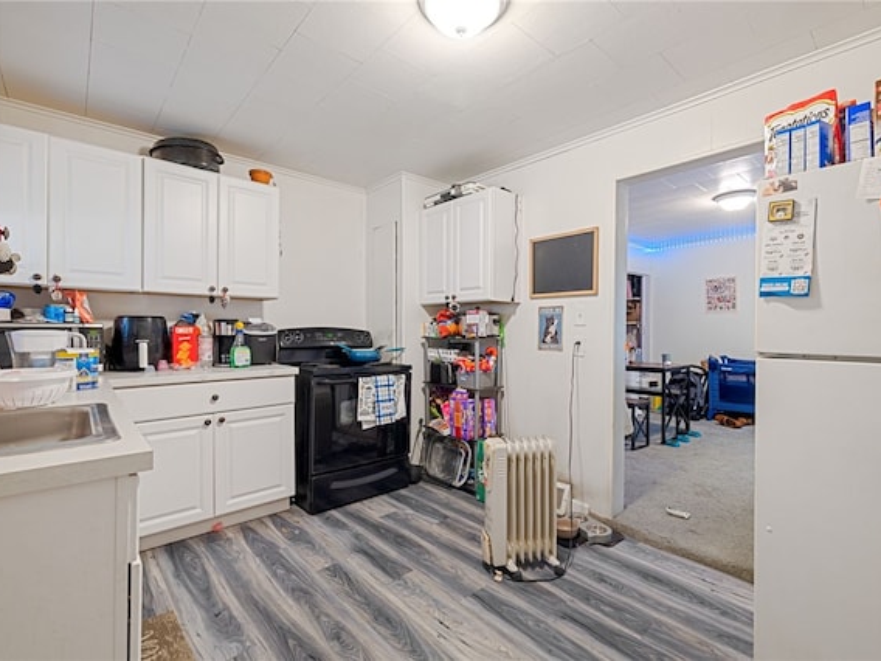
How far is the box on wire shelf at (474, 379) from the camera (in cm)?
313.1
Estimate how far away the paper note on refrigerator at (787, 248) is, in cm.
122.8
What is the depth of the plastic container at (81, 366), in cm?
167.9
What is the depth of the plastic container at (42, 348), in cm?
177.4
